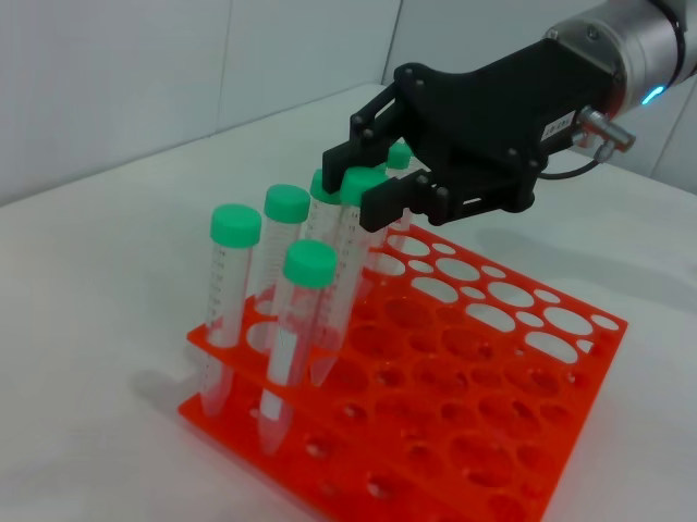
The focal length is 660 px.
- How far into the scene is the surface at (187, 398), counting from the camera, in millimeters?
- approximately 345 millimeters
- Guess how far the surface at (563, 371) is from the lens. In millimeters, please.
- approximately 355 millimeters
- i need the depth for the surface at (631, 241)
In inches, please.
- approximately 26.0 inches
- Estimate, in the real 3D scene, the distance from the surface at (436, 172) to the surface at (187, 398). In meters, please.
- approximately 0.172 meters
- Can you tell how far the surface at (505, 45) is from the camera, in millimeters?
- approximately 891 millimeters
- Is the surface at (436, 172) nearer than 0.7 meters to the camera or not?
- yes
